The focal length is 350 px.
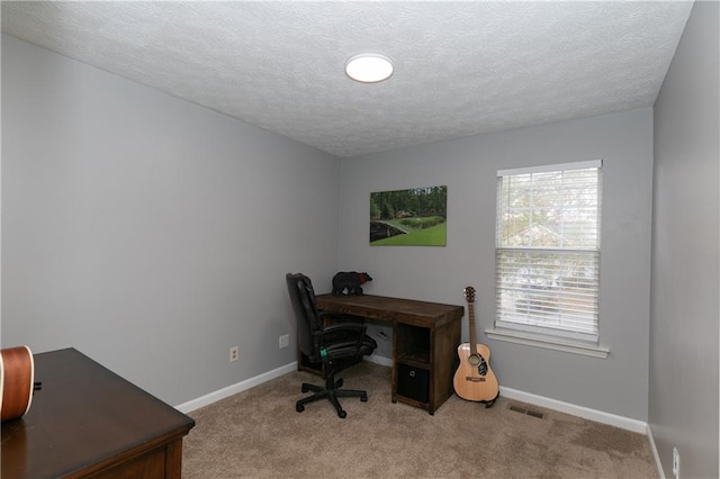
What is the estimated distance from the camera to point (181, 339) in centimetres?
254

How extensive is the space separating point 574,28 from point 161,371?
3150 millimetres

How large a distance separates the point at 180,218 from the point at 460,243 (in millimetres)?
2348

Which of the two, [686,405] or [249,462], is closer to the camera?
[686,405]

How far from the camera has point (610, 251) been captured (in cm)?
254

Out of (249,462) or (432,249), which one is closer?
(249,462)

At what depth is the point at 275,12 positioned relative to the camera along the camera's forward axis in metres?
1.52

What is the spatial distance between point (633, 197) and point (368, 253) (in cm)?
235

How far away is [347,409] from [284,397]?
56cm

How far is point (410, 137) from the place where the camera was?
3250mm

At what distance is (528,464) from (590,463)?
14.8 inches

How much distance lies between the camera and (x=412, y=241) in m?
3.51

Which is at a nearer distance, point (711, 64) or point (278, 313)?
point (711, 64)

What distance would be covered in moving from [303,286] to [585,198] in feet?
7.37

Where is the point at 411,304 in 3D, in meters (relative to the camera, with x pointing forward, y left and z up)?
(3.25, -0.48, -0.61)

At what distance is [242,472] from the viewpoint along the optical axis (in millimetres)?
1934

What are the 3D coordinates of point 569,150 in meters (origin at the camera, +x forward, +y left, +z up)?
(2.71, -1.64, 0.70)

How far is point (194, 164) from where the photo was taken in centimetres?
260

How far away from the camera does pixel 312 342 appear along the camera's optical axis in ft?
8.48

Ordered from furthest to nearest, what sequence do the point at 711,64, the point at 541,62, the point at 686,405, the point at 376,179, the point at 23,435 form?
the point at 376,179 → the point at 541,62 → the point at 686,405 → the point at 711,64 → the point at 23,435

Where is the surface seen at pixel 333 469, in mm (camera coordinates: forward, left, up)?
(1981, 151, -1316)

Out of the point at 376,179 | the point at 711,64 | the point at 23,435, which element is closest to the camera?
the point at 23,435

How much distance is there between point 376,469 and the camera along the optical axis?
1989 mm
